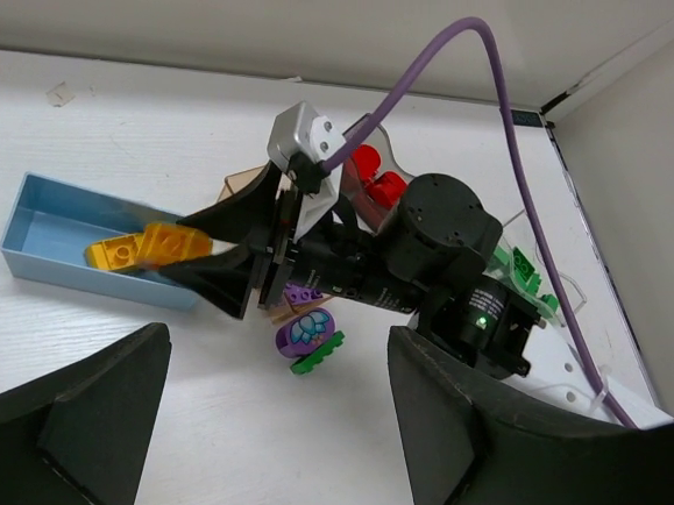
Query: Would panning the wrist camera slightly right bring the yellow-orange lego at pixel <111, 255> nearer the image centre?
[A] yes
[B] no
Result: B
Query: Would the yellow-orange lego at pixel <111, 255> have a smaller row number than the purple lego at pixel <297, 340> in an image array where row 0 is the top?
[A] no
[B] yes
Result: B
Query: Switching this landscape shot to portrait by rotating it 90 degrees to the left, is the purple lego at pixel <297, 340> above or below the yellow-orange lego at pixel <111, 255>?
[A] below
[B] above
Result: B
